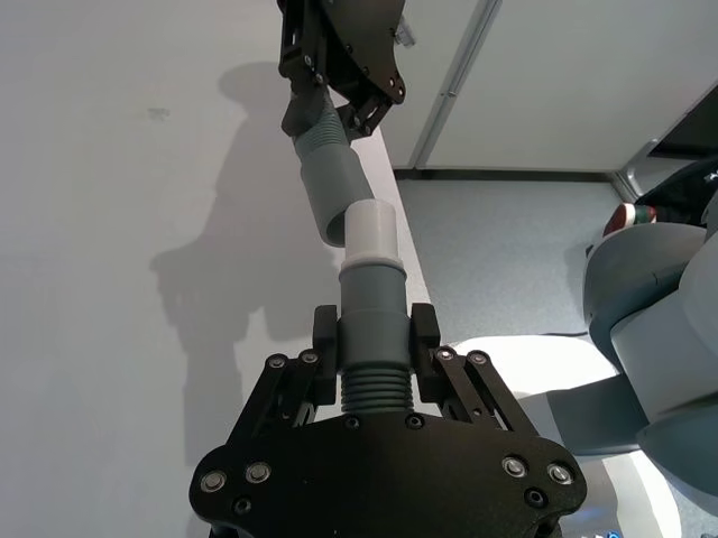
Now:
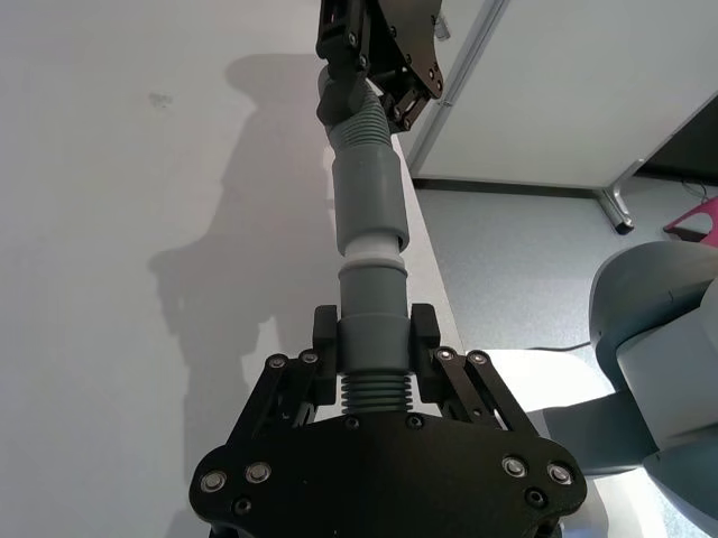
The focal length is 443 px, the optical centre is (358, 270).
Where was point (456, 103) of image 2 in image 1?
[459, 93]
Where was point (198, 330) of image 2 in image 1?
[192, 321]
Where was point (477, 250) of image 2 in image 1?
[487, 238]
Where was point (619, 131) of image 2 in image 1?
[629, 112]
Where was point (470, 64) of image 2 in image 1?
[471, 53]
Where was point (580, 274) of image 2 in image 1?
hidden
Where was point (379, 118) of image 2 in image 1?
[337, 127]
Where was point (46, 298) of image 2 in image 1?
[61, 297]
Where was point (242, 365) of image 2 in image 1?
[235, 351]
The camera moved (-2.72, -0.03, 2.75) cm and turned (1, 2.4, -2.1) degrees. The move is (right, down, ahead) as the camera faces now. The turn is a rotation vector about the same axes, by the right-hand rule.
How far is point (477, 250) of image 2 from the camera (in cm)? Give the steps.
In image 1: (487, 238)
Lens distortion: small
Corrected for the turn = (487, 238) rotated by (-1, -2.4, 2.1) degrees = (468, 250)
Parallax in x = 468 - 477 = -9 px, too small to triangulate
Depth ~ 168.5 cm
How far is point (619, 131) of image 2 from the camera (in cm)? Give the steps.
In image 1: (629, 112)
Lens distortion: small
Corrected for the turn = (629, 112) rotated by (-1, -2.4, 2.1) degrees = (608, 134)
Parallax in x = 608 - 619 = -11 px
Pixels from centre = 608 - 358 = 250 px
Depth = (focal length * move right - pixels from centre * move ahead) / parallax = (443 * (-2.72) - 250 * 2.75) / (-11) = (-1204.96 - 687.5) / (-11) = -1892.46 / (-11) = 172.0 cm
